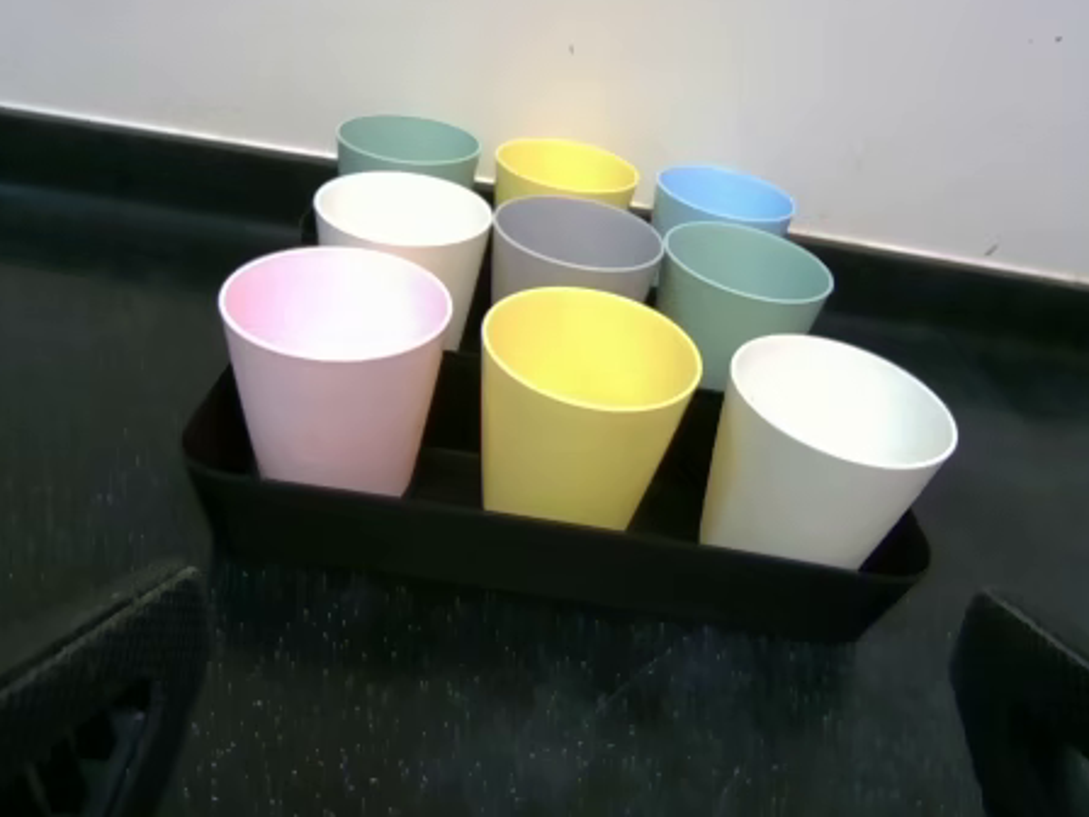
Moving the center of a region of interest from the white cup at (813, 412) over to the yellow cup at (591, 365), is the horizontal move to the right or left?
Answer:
Left.
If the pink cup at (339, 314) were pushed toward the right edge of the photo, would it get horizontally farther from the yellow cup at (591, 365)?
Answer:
No.
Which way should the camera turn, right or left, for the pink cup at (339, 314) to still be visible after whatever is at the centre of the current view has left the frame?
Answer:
Left.
